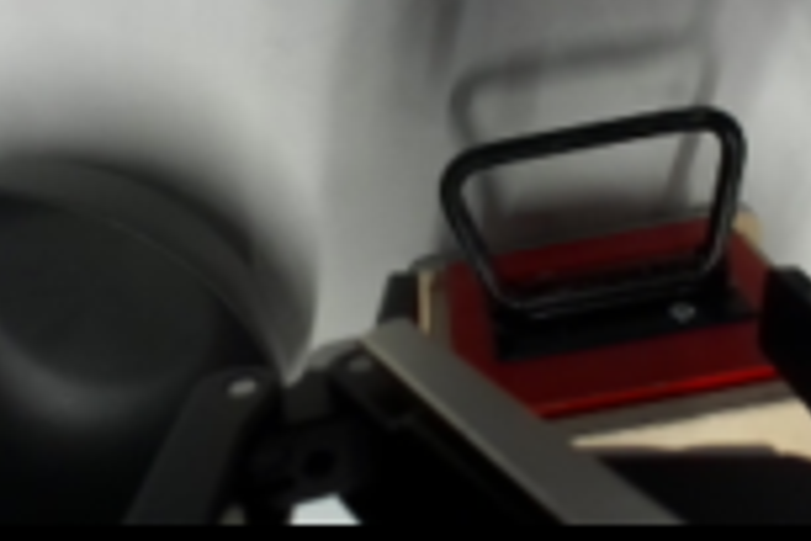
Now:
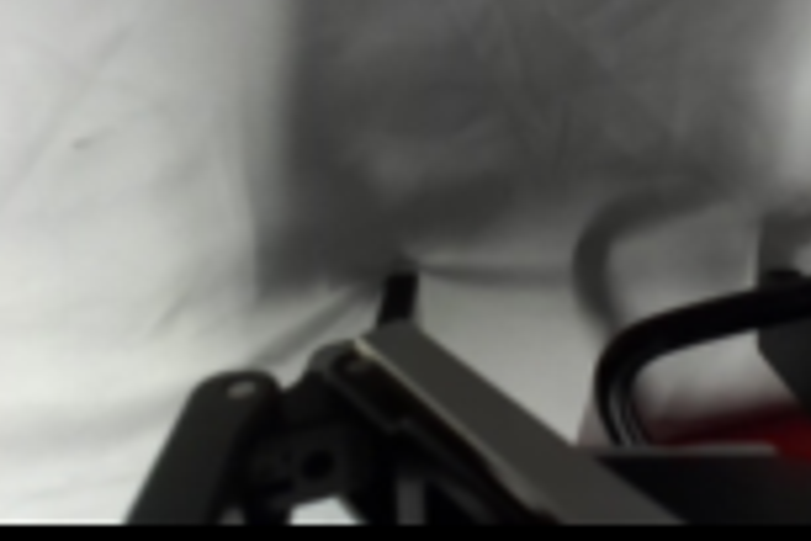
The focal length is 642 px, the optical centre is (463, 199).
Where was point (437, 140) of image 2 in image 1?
out of view
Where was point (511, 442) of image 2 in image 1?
on the gripper
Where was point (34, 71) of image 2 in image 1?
out of view
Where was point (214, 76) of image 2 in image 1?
out of view
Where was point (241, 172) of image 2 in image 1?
out of view
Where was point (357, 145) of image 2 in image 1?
out of view
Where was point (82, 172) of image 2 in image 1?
out of view
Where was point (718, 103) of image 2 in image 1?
out of view
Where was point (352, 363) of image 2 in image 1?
on the gripper
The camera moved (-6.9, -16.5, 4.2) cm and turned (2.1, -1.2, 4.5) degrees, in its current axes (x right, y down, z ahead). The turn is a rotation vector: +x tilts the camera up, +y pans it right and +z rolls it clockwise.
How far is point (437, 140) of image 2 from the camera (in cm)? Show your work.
Same point in image 1: out of view, so can't triangulate
Depth ≈ 13.8 cm
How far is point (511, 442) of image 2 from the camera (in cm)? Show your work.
Same point in image 1: it moves with the camera, so can't triangulate
Depth ≈ 8.2 cm
